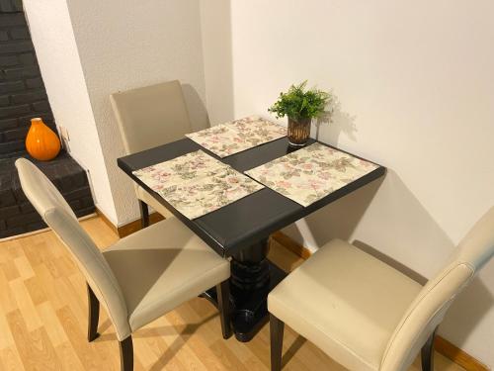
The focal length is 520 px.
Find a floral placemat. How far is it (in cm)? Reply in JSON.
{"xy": [311, 172], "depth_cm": 190.8}
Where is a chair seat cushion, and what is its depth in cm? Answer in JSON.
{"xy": [163, 269], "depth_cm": 183.1}
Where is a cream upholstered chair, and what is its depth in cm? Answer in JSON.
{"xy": [150, 127], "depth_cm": 236.0}
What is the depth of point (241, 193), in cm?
177.5
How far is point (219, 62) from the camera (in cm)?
252.5
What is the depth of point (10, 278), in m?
2.391
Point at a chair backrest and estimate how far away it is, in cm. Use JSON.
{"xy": [75, 241], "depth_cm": 152.6}
